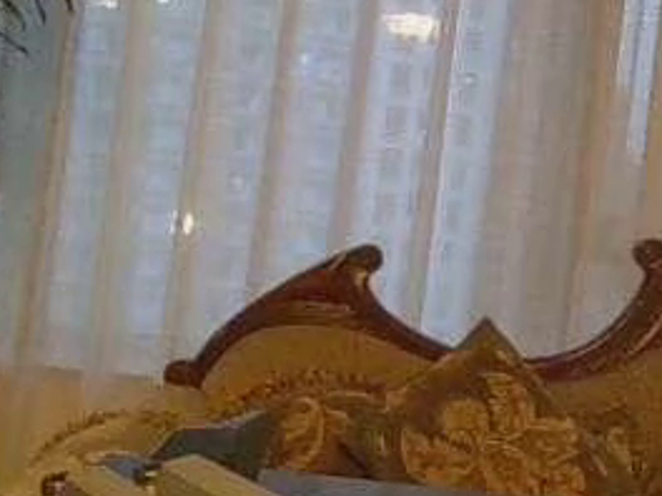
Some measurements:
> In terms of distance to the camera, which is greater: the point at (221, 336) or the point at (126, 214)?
The point at (126, 214)
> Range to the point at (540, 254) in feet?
About 8.2 feet
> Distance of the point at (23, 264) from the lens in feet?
About 8.4 feet
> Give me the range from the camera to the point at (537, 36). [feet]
About 8.1 feet
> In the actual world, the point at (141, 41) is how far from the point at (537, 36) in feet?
About 3.3 feet
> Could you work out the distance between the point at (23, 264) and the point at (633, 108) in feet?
About 5.2 feet
